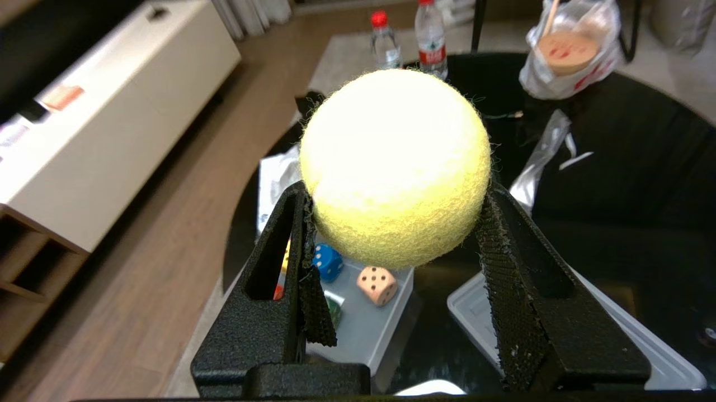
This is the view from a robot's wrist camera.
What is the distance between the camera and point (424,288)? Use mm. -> 571 mm
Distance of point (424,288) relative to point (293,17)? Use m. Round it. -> 2.16 m
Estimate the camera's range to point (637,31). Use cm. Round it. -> 127 cm
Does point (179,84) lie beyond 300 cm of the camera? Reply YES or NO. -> NO
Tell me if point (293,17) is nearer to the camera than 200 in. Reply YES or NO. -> YES
